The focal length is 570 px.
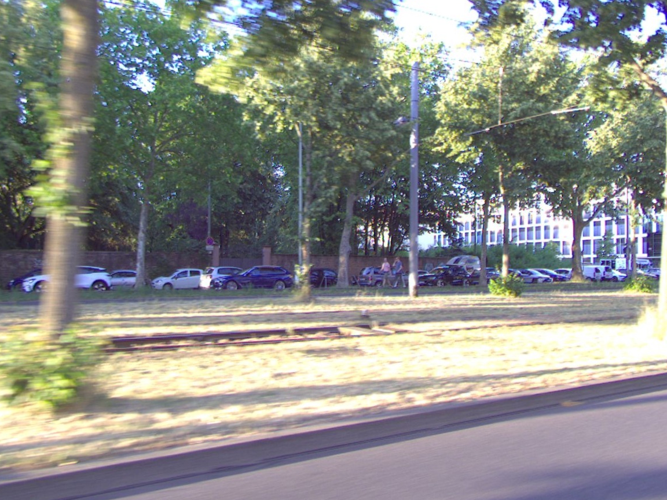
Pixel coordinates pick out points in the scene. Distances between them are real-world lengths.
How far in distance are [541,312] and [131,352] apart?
10.7m

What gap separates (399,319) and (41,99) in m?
9.28

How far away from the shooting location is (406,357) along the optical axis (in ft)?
25.5

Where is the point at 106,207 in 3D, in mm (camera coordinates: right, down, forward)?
(-18235, -3308, 44201)

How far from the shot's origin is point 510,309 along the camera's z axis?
15.7 metres

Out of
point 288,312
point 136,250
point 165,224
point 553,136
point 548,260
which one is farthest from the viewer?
point 548,260

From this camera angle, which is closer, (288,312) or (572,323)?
(572,323)

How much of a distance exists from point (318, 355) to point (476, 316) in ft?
20.6

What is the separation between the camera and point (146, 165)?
2926 centimetres

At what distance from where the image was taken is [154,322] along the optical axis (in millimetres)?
10919

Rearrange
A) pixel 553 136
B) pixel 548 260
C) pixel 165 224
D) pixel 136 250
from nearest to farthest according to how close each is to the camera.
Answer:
pixel 553 136, pixel 136 250, pixel 165 224, pixel 548 260

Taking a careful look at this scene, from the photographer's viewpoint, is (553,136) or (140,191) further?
(140,191)

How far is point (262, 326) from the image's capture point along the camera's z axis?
36.2ft

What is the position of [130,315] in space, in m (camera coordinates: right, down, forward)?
(-4.46, 1.39, 12.15)

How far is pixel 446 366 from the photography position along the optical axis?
7.29 meters

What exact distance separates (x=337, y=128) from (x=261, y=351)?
1135cm

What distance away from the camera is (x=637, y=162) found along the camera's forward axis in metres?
30.4

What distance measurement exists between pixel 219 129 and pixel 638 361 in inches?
942

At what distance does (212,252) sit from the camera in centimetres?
4279

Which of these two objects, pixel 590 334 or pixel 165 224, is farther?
pixel 165 224

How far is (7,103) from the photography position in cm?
1238

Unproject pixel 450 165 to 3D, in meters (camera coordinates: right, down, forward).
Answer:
(8.63, -6.09, 43.78)

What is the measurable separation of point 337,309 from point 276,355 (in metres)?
6.85
